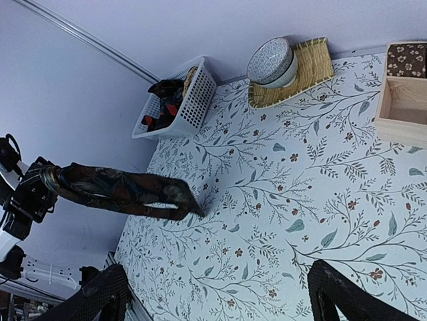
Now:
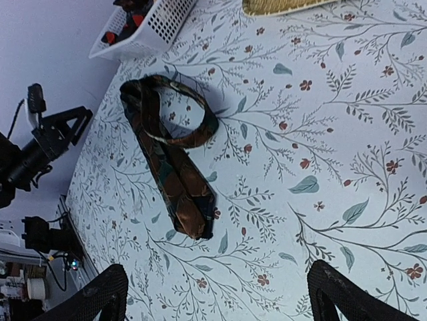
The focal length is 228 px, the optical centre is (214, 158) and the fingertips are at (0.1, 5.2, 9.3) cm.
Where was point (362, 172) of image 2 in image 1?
[332, 212]
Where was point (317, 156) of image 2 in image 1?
[302, 205]
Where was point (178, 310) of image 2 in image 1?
out of view
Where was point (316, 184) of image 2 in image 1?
[302, 224]
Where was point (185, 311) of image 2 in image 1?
out of view
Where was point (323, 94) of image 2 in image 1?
[305, 162]
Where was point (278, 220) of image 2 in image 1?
[280, 251]
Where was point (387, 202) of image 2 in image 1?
[350, 229]
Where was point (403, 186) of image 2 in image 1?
[361, 216]
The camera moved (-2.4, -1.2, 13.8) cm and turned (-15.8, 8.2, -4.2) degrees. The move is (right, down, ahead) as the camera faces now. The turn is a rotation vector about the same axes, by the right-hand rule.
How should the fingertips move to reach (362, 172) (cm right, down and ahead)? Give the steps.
In image 1: (332, 212)
Lens distortion: too large to triangulate
Depth by eye ≈ 19.6 cm
Right of the camera ≈ 14.9 cm
Down from the camera ≈ 1.4 cm
From the fingertips = (right, down, depth) − fingertips = (14.9, 1.4, 19.6) − (0.1, 5.2, 9.3) = (14.8, -3.8, 10.3) cm
Between the fingers? no
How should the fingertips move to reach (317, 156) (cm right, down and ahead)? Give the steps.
In image 1: (302, 205)
Lens distortion: small
Corrected for the turn = (302, 205) rotated by (15.8, -8.2, 4.2) degrees = (264, 146)
Disparity in x = 264 − 317 = -53 px
Pixels from centre = 264 − 214 = 50 px
Depth = (focal length × move right − pixels from centre × move ahead) / disparity = (228 × (-2.4) − 50 × 13.8) / (-53) = (-547.2 − 690) / (-53) = -1237.2 / (-53) = 23.3 cm
Right of the camera ≈ 11.3 cm
Down from the camera ≈ -0.3 cm
From the fingertips = (right, down, depth) − fingertips = (11.3, -0.3, 23.3) − (0.1, 5.2, 9.3) = (11.2, -5.5, 14.0) cm
Between the fingers? no
